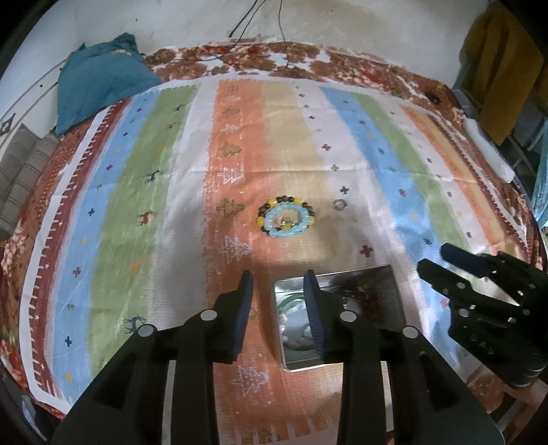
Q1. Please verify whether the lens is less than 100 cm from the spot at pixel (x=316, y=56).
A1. yep

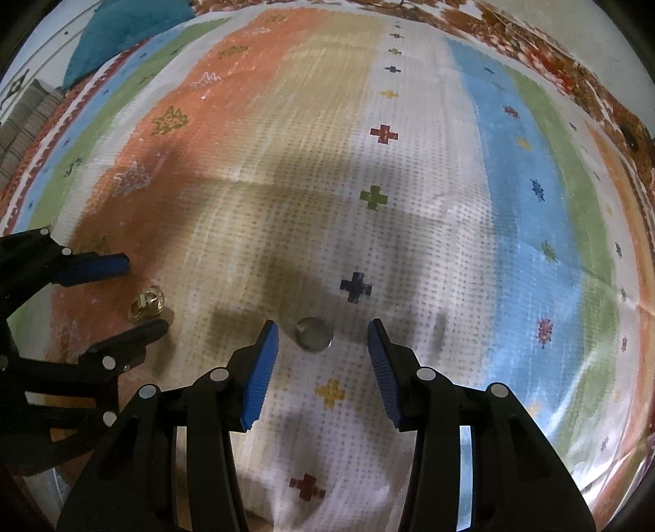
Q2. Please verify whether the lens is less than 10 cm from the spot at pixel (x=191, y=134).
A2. nope

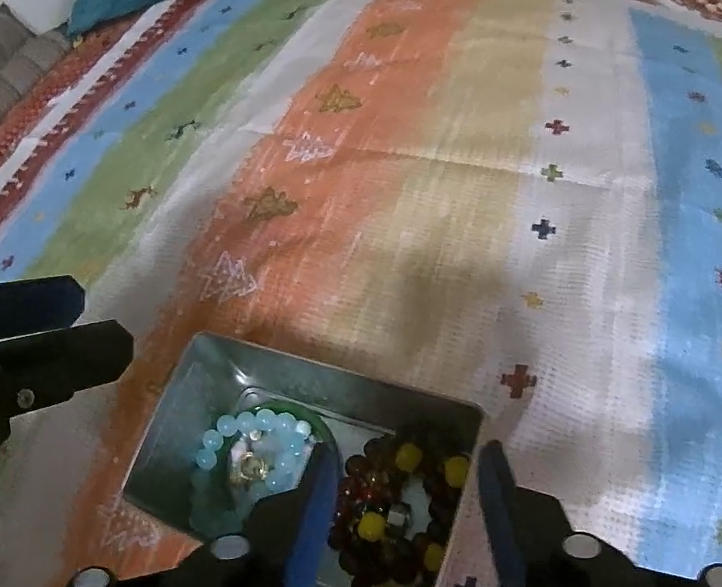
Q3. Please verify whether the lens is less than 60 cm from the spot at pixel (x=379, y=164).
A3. yep

